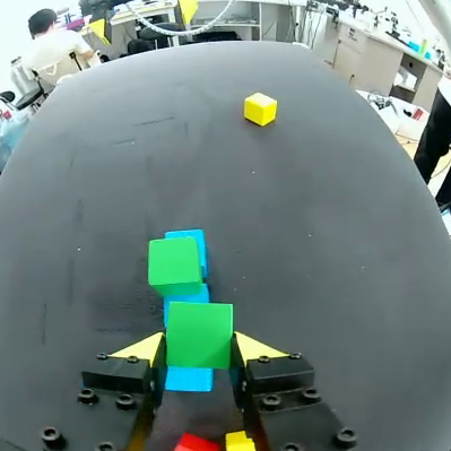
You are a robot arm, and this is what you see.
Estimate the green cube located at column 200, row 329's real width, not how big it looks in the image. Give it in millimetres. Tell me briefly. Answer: Around 31mm, I'd say.
